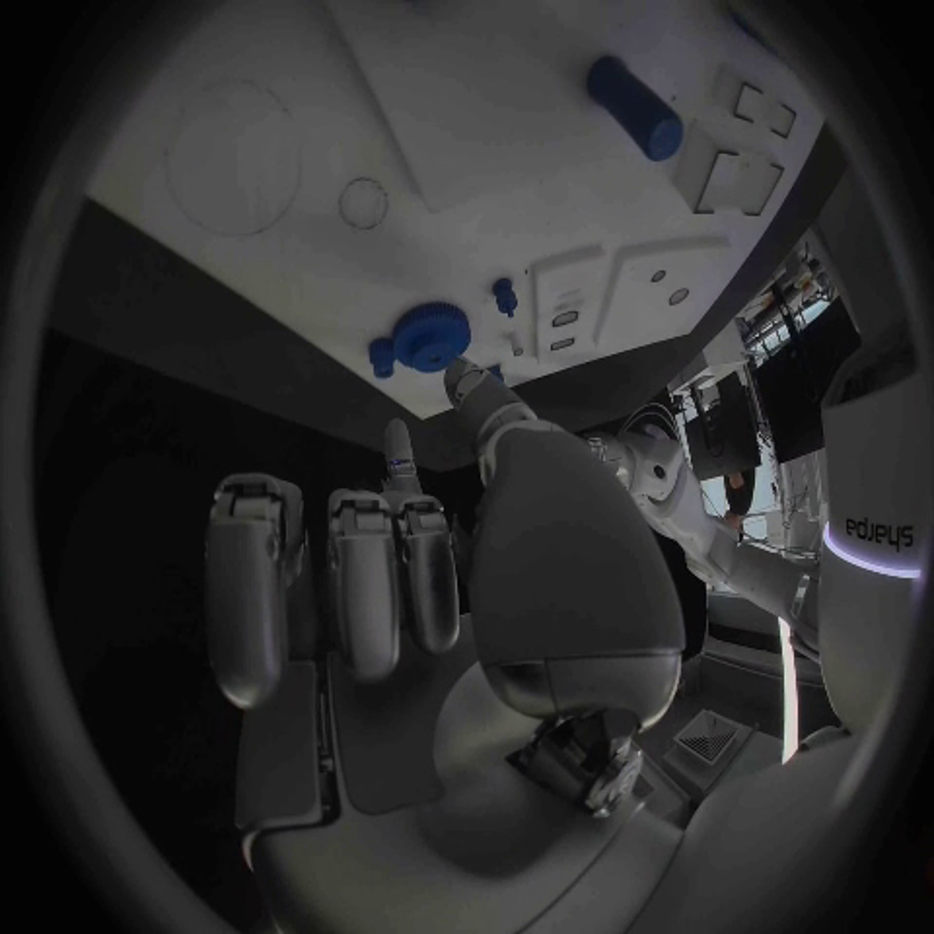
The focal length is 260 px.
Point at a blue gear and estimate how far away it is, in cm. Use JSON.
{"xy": [427, 339], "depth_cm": 18.0}
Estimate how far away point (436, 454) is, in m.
0.538
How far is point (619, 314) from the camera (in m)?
0.202
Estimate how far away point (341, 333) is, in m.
0.169
